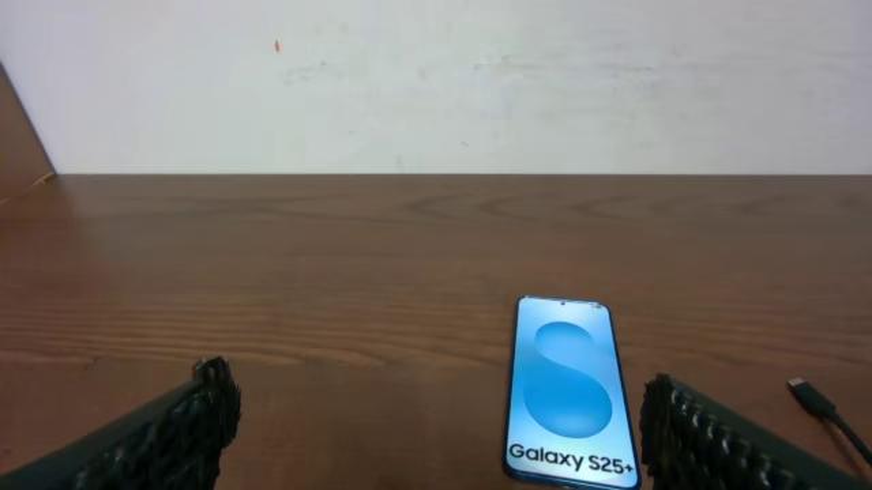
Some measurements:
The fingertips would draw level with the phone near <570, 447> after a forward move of 0.106 m.
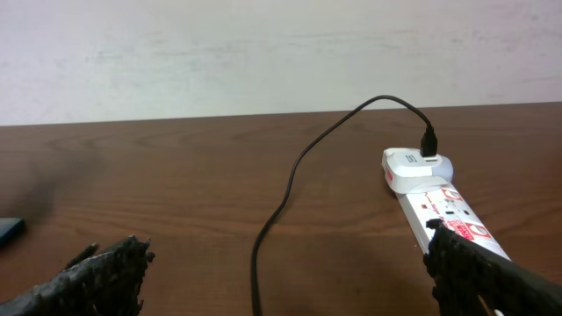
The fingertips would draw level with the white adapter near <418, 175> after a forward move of 0.212 m.
